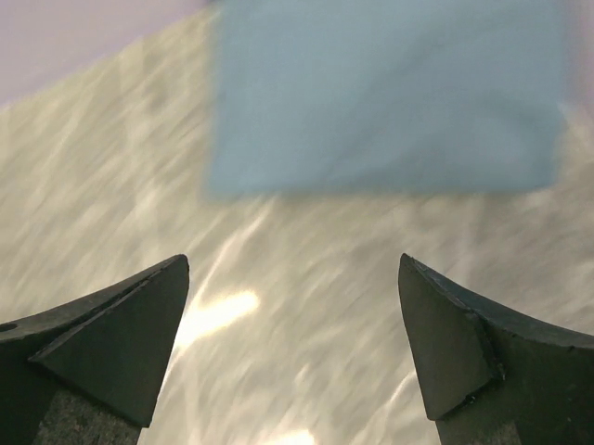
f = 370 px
the blue cloth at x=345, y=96 offset left or right of the fingertips (meters): 0.041 right
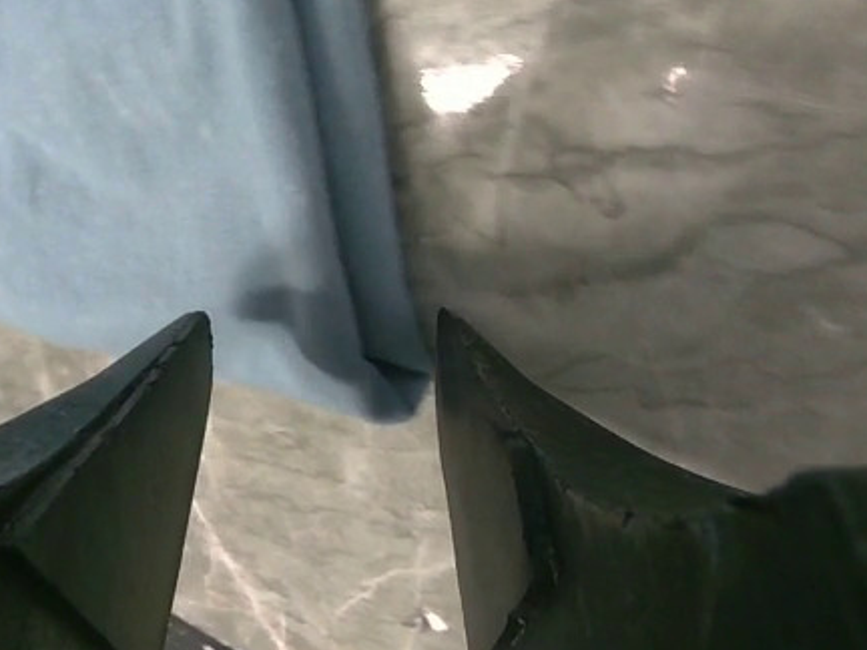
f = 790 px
the blue cloth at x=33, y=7 offset left or right of the fingertips (meters): 0.063 left
